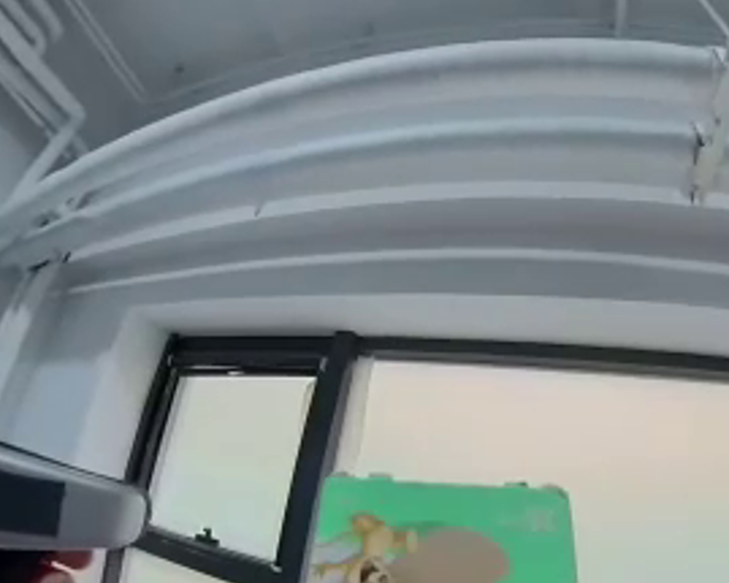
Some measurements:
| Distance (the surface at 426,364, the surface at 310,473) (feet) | 1.9 |
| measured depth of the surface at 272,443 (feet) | 4.9 |
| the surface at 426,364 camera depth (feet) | 4.8 |
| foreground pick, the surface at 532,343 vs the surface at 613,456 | surface at 613,456 |
